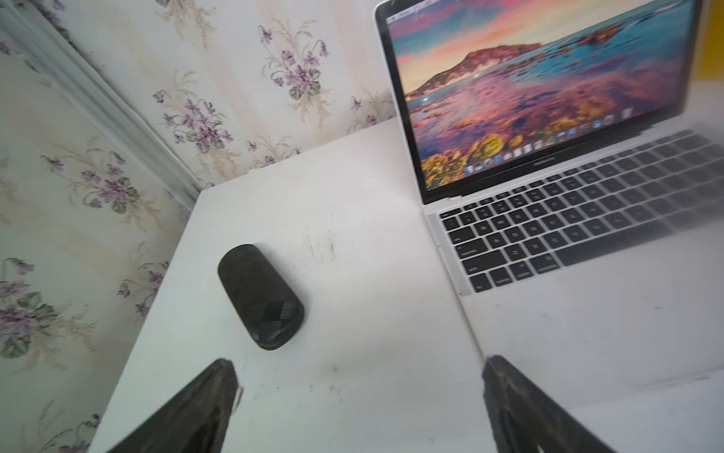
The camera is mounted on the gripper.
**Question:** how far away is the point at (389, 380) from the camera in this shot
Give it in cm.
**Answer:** 23.3 centimeters

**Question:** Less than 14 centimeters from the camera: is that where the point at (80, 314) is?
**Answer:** no

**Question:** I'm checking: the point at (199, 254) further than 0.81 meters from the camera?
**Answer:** no

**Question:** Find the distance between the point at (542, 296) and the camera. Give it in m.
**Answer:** 0.228 meters

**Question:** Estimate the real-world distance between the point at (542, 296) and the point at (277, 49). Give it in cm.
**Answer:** 50.2 centimeters

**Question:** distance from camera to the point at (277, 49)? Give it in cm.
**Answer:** 43.8 centimeters

